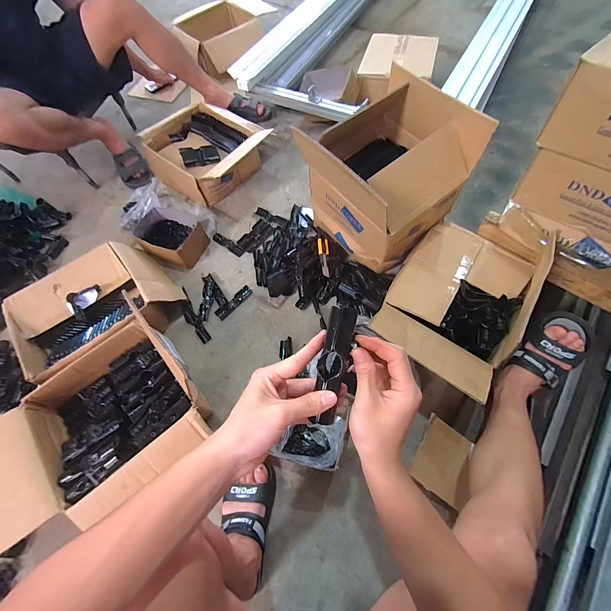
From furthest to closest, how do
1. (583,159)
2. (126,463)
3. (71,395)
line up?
(71,395) → (126,463) → (583,159)

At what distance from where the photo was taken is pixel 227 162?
3.143ft

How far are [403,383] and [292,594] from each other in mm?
618

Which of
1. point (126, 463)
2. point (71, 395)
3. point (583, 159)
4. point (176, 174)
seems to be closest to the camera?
point (583, 159)

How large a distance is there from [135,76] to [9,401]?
4.987 feet

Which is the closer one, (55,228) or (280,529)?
(280,529)

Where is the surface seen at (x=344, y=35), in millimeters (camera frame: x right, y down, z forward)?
(203, -1395, 1567)

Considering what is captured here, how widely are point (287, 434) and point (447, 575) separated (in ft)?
1.23

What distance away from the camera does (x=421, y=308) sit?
0.73 m

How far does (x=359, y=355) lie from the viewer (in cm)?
33.1

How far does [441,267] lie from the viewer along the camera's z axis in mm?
782

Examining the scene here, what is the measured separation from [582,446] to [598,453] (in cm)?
2.7

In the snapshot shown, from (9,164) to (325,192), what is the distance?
4.332ft

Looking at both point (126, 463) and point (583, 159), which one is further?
point (126, 463)

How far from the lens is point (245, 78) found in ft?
3.77

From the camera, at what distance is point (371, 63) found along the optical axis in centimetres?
119.8

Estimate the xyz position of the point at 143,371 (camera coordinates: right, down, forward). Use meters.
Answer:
(-0.403, 0.165, 0.757)

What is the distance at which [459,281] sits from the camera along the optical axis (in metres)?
0.76

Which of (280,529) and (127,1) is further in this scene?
(127,1)

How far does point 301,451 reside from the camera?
0.72m

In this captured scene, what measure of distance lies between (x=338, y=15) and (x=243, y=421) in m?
1.89

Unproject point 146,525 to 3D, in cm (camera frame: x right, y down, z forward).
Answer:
(-14.0, 19.4, 26.6)

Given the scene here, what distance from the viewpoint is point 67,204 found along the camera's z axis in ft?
3.97
